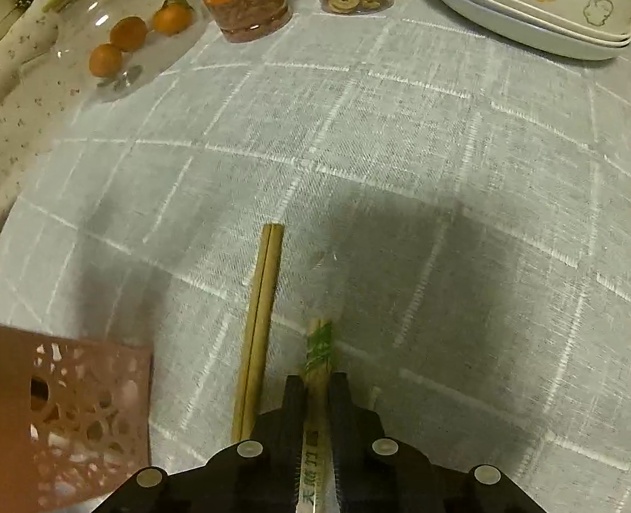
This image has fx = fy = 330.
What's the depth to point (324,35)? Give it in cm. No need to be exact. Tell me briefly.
About 19 cm.
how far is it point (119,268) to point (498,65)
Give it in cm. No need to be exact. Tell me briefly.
About 25 cm.
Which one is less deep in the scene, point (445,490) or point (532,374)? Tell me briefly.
Going with point (445,490).
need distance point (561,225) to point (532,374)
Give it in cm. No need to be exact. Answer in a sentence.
It's about 7 cm.
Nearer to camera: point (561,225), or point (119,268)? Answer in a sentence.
I'd say point (561,225).
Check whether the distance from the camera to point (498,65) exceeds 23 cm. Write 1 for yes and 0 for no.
0
